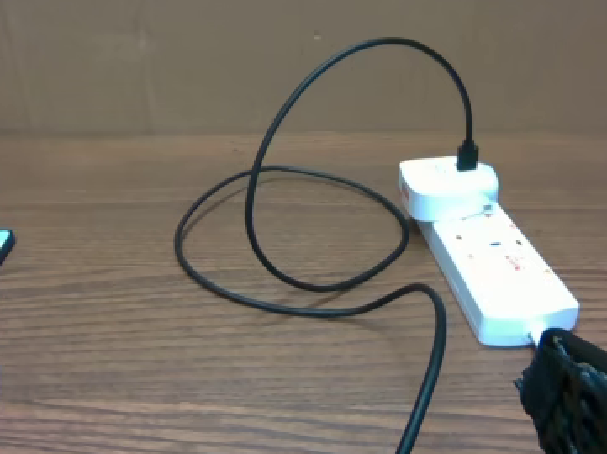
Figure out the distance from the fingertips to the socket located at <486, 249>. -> 31.6 centimetres
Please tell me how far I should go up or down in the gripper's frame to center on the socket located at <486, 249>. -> down by 14.3 centimetres
